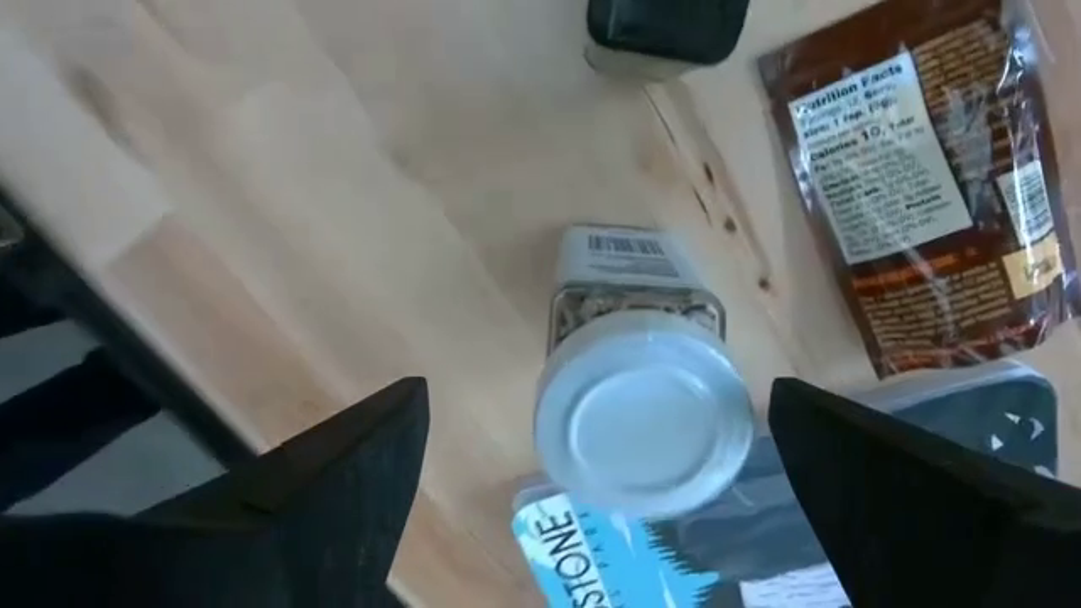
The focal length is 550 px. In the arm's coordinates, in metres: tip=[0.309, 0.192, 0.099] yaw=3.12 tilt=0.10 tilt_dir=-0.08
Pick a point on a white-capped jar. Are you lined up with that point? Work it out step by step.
White-capped jar: at (642, 406)
Going straight down, the gripper lands at: (602, 399)
Gap right in the picture ~ 0.008 m
Gap up in the picture ~ -0.001 m
Picture right, in the arm's axes = (cos(yaw), sin(yaw)) = (cos(3.12), sin(3.12)) = (-1.000, 0.022)
Picture up, in the arm's axes = (-sin(yaw), cos(yaw)) = (-0.022, -1.000)
Move = gap right * picture right + gap up * picture up = 0.008 * (-1.000, 0.022) + (-0.001) * (-0.022, -1.000) = (-0.008, 0.001) m
New position = tip + move = (0.309, 0.192) + (-0.008, 0.001) = (0.301, 0.193) m
Distance to move = sqrt((-0.008)**2 + 0.001**2) = 0.008 m
Lined up (within 0.02 m)? 0.008 < 0.02, so yes
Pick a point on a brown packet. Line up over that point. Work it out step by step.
Brown packet: at (921, 169)
Going straight down, the gripper lands at: (602, 399)
Gap right in the picture ~ 0.110 m
Gap up in the picture ~ 0.035 m
Picture right, in the arm's axes = (cos(yaw), sin(yaw)) = (cos(3.12), sin(3.12)) = (-1.000, 0.022)
Picture up, in the arm's axes = (-sin(yaw), cos(yaw)) = (-0.022, -1.000)
Move = gap right * picture right + gap up * picture up = 0.110 * (-1.000, 0.022) + 0.035 * (-0.022, -1.000) = (-0.111, -0.033) m
New position = tip + move = (0.309, 0.192) + (-0.111, -0.033) = (0.198, 0.159) m
Distance to move = sqrt((-0.111)**2 + (-0.033)**2) = 0.116 m
Already lined up (within 0.02 m)? 0.116 >= 0.02, so no
